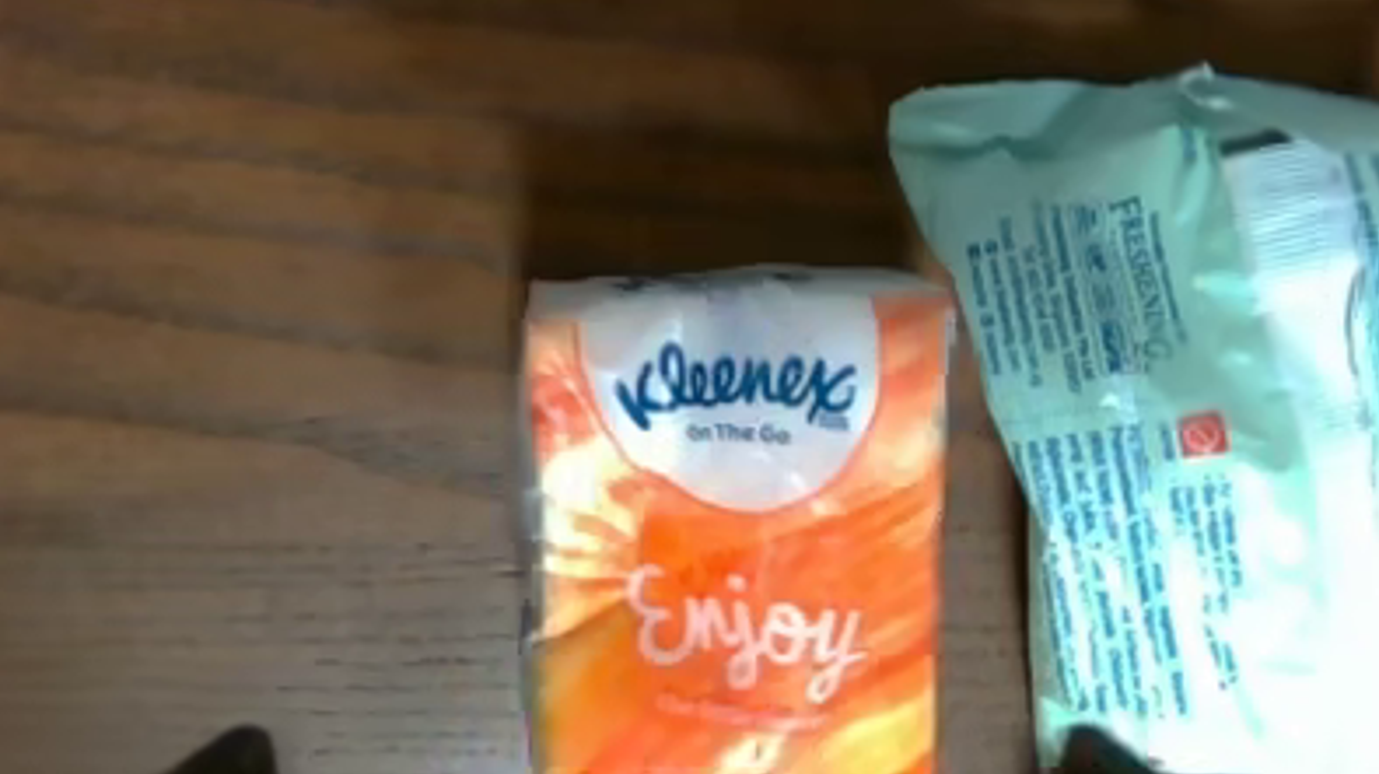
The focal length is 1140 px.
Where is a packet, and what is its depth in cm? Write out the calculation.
Position in the image: (740, 387)
Endpoints: (541, 558), (936, 550)
Span in pixels = sqrt((936 - 541)^2 + (558 - 550)^2) = 395 px
Physical span ≈ 4.9 cm
Distance from the camera = focal length * physical span / span in pixels = 1140 * 4.9 / 395 = 14.1 cm
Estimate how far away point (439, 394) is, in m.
0.162
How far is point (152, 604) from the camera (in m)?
0.167
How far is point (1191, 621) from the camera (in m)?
0.141
